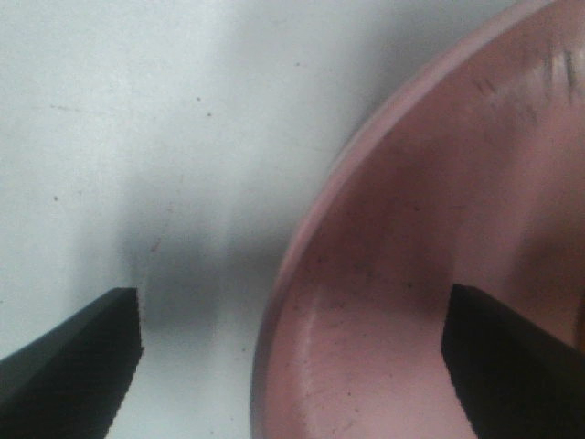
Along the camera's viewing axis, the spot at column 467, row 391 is 10.9 centimetres out.
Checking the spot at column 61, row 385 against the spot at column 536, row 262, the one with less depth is the spot at column 61, row 385.
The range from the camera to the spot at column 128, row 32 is 11.3 centimetres.
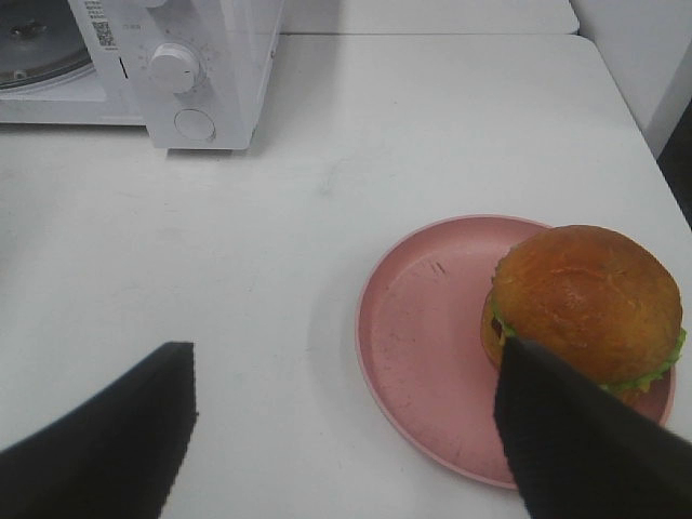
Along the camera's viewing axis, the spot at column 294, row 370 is 38.9 centimetres out.
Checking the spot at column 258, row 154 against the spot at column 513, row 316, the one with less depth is the spot at column 513, row 316.
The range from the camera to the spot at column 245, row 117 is 50.5 centimetres.
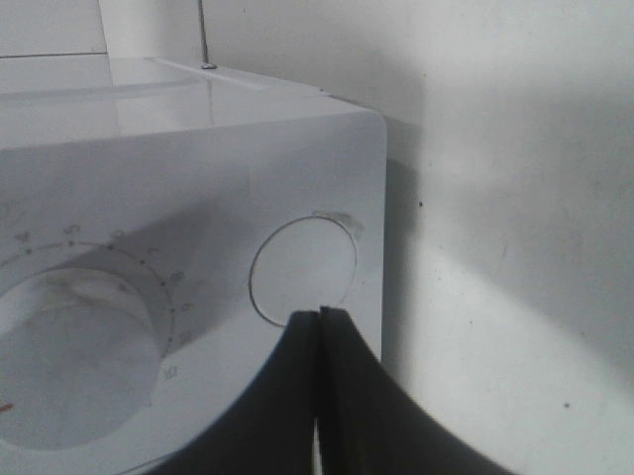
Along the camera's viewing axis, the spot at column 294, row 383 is 8.3 centimetres out.
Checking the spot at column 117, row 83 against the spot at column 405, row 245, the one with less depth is the spot at column 405, row 245.
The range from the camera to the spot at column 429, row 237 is 16.7 centimetres.
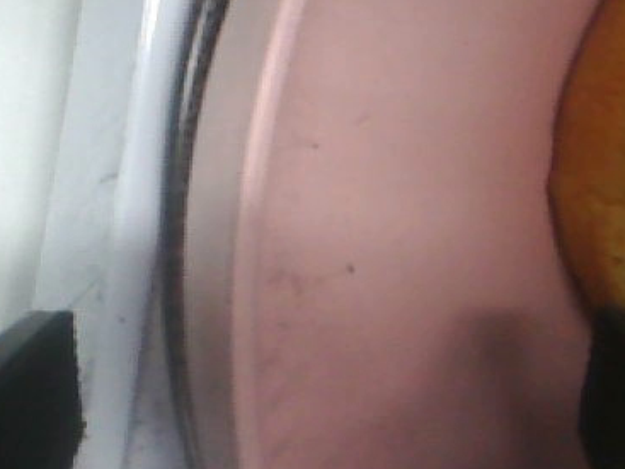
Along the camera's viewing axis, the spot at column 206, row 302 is 10.6 centimetres out.
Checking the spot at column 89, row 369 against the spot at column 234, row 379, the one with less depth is the spot at column 234, row 379.
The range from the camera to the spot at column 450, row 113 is 15.7 centimetres.
